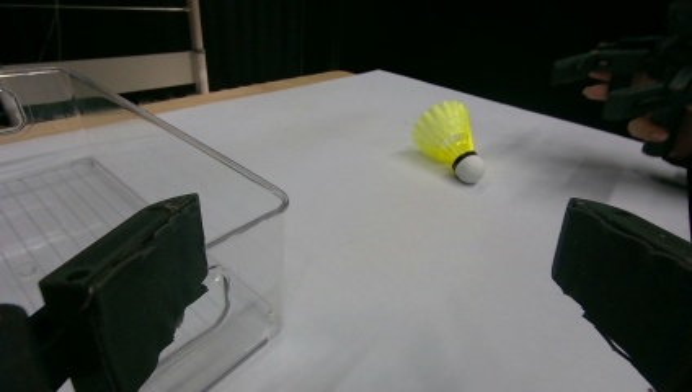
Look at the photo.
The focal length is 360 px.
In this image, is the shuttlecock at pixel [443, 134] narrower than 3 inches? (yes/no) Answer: Yes
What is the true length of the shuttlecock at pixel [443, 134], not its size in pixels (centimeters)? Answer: 7.4 centimeters
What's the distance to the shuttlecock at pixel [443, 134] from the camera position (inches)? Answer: 13.8 inches
